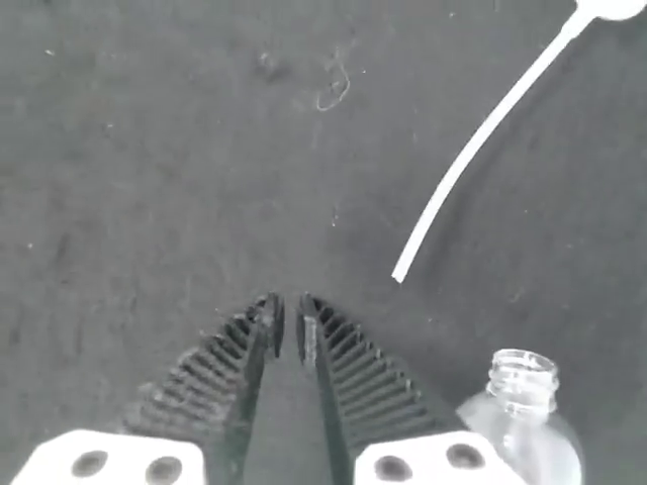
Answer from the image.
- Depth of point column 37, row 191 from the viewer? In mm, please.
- 143 millimeters
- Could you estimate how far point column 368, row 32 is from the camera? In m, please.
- 0.139 meters
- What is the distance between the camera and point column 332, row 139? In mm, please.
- 145 millimeters
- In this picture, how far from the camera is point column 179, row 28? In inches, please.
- 5.3 inches
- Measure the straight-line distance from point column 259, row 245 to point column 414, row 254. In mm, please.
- 52 millimeters
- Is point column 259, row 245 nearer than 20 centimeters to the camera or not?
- Yes
